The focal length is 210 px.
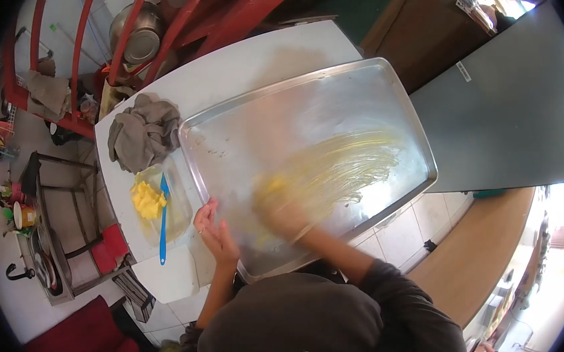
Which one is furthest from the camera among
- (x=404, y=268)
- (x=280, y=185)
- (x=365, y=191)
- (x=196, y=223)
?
(x=404, y=268)

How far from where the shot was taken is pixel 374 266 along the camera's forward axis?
32.7 centimetres

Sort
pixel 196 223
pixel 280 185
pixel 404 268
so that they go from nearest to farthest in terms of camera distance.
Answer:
pixel 196 223 → pixel 280 185 → pixel 404 268

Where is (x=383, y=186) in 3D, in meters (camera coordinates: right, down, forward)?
(0.261, 0.028, 0.484)

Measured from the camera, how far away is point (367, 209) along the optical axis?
1.538 feet

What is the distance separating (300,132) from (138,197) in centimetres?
39.5

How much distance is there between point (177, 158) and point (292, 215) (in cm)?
28.5

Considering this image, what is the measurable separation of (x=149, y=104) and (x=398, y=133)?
24.76 inches

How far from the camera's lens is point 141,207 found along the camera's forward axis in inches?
13.86

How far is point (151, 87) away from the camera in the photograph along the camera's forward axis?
0.425m

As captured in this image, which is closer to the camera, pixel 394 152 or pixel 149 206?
pixel 149 206

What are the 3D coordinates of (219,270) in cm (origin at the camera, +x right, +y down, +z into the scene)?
(-12.0, 18.0, 34.8)

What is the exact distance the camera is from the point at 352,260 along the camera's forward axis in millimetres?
340

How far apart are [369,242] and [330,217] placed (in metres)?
1.036

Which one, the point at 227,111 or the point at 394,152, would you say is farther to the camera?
the point at 394,152

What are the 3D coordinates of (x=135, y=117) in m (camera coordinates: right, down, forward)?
(-0.296, -0.117, 0.323)

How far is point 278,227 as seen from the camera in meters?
0.400

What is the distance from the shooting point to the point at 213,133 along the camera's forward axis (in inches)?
17.04

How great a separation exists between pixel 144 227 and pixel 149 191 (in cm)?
8.5

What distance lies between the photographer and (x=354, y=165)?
0.469 meters

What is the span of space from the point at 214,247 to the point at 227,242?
0.030m

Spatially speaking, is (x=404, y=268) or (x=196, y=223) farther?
(x=404, y=268)

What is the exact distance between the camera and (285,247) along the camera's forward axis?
1.417ft
